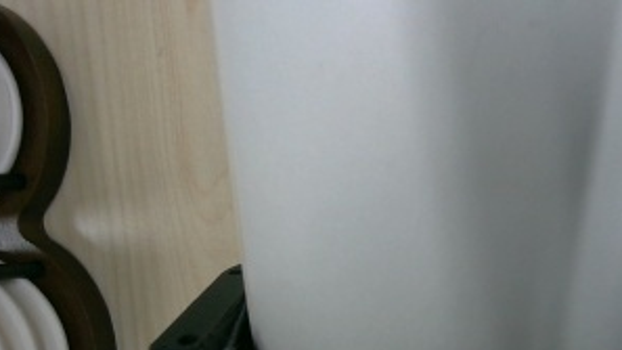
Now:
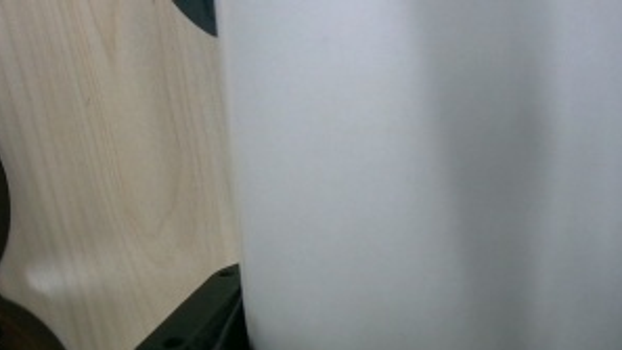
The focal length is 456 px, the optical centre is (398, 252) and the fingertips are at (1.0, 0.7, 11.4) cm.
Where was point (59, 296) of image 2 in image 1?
[104, 243]
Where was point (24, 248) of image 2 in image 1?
[77, 190]
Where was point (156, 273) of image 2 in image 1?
[203, 231]
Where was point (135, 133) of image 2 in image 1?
[202, 87]
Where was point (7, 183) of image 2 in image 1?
[70, 124]
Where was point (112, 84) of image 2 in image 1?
[186, 37]
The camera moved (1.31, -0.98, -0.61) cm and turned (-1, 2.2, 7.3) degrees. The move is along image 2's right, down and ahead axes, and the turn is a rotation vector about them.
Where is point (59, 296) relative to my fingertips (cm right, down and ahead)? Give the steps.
In image 1: (104, 243)
Lens distortion: small
Without the rotation = (104, 243) rotated by (1, -2.2, -7.3) degrees = (79, 274)
Shift in y = 274 - 296 = -22 px
Pixels from centre = 274 - 252 = 22 px
Depth = (focal length * move down - pixels from centre * move ahead) / shift = (456 * (-0.98) - 22 * (-0.61)) / (-22) = (-446.88 - (-13.42)) / (-22) = -433.46 / (-22) = 19.7 cm
Right of the camera ≈ -14.8 cm
Down from the camera ≈ 1.9 cm
Offset = (right, down, depth) - fingertips = (-14.8, 1.9, 19.7) - (1.0, 0.7, 11.4) = (-15.8, 1.2, 8.3) cm
Is that point where the fingertips would close? no
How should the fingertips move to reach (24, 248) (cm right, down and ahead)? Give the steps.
In image 1: (77, 190)
Lens distortion: small
Without the rotation = (77, 190) rotated by (1, -2.2, -7.3) degrees = (43, 224)
Shift in y = 224 - 248 = -24 px
Pixels from centre = 224 - 252 = -28 px
Depth = (focal length * move down - pixels from centre * move ahead) / shift = (456 * (-0.98) - (-28) * (-0.61)) / (-24) = (-446.88 - 17.08) / (-24) = -463.96 / (-24) = 19.3 cm
Right of the camera ≈ -16.0 cm
Down from the camera ≈ -0.2 cm
Offset = (right, down, depth) - fingertips = (-16.0, -0.2, 19.3) - (1.0, 0.7, 11.4) = (-17.0, -0.9, 7.9) cm
Is that point where the fingertips would close? no
